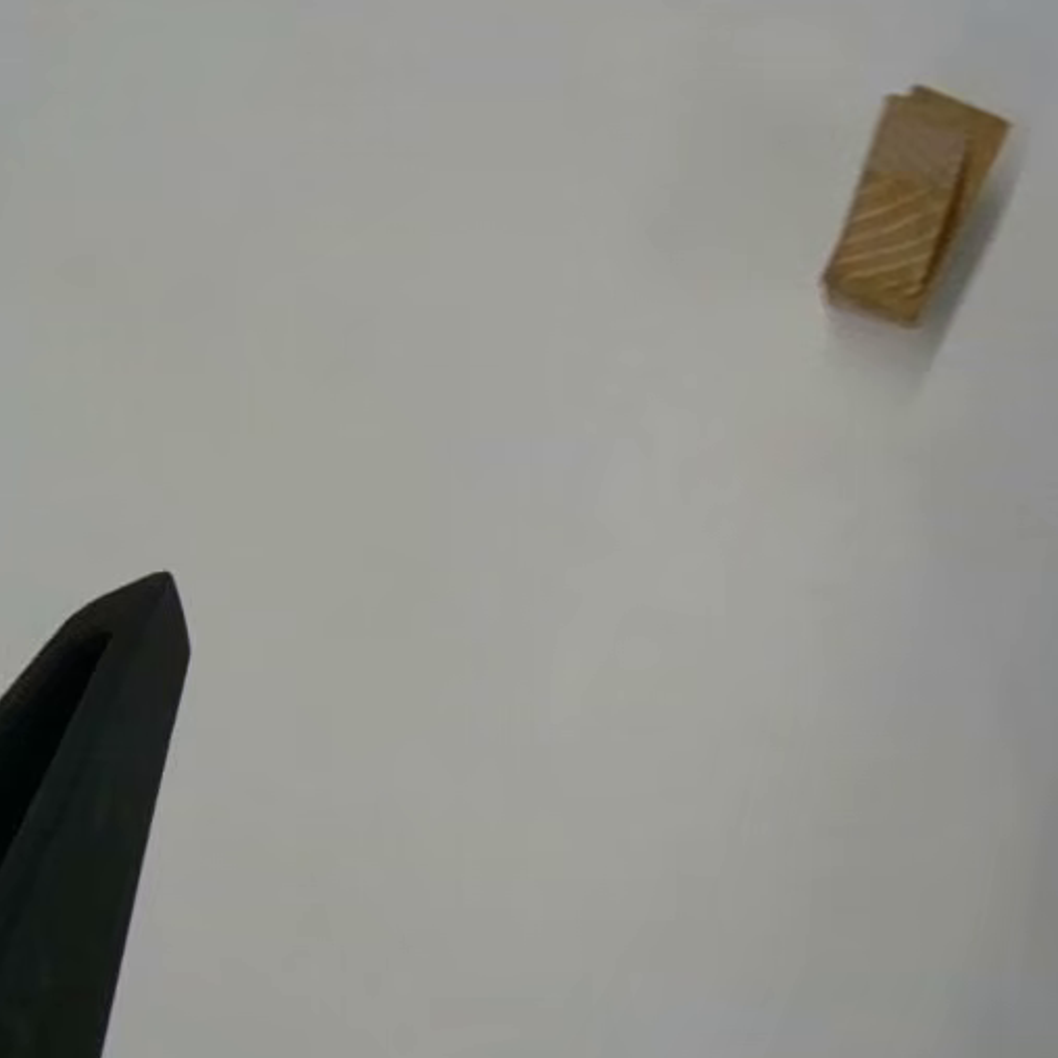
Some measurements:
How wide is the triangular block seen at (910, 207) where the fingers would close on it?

About 1.3 in across.

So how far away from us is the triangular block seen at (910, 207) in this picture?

Depth: 15.1 in.

